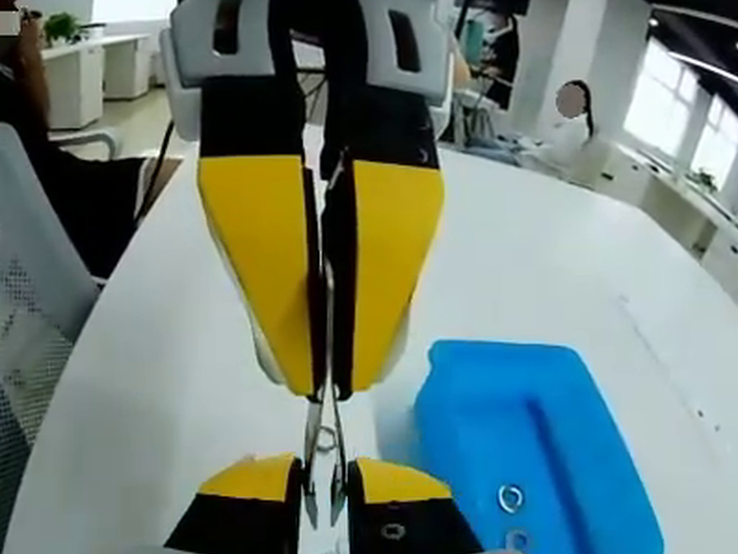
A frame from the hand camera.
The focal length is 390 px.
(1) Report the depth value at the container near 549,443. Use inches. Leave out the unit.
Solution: 9.7
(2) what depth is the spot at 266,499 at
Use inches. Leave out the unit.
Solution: 3.0
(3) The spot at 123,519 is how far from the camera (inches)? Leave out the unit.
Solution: 5.6
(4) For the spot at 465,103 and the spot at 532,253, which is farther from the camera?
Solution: spot at 465,103
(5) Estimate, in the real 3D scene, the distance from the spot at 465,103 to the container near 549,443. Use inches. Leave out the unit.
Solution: 88.4
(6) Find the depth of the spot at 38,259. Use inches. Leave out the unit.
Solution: 8.2
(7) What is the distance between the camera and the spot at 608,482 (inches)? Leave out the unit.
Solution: 7.5
